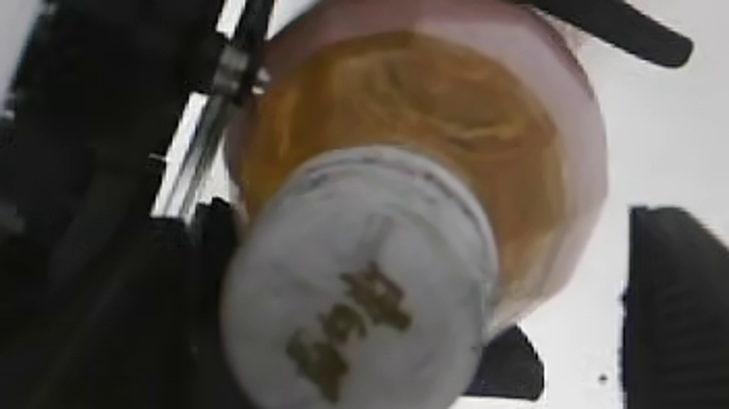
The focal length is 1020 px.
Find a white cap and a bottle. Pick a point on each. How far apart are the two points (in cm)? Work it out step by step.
White cap: pixel (362, 279), depth ≈ 11.6 cm
Bottle: pixel (418, 154), depth ≈ 13.0 cm
Gap across the image ≈ 1.5 cm
Depth gap = 13.0 - 11.6 = 1.4 cm
Total distance = sqrt(gap across the image^2 + depth gap^2) = sqrt(1.5^2 + 1.4^2) = 2.1 cm
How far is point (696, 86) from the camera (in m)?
0.323
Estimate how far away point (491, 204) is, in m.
0.149
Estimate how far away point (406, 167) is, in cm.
12.5
